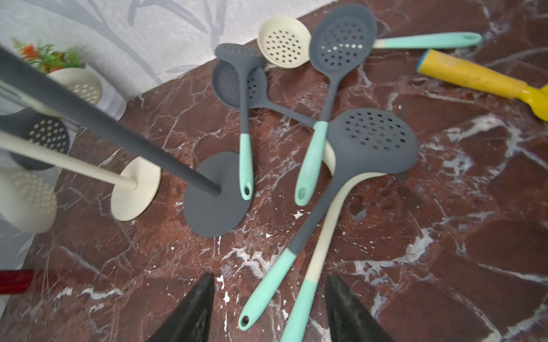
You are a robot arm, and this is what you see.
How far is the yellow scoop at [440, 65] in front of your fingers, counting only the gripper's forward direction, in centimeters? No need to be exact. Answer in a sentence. For the fingertips to be even with the yellow scoop at [440, 65], the arm must advance 20 cm.
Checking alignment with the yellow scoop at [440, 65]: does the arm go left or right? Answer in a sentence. The lateral correction needed for the yellow scoop at [440, 65] is to the right.
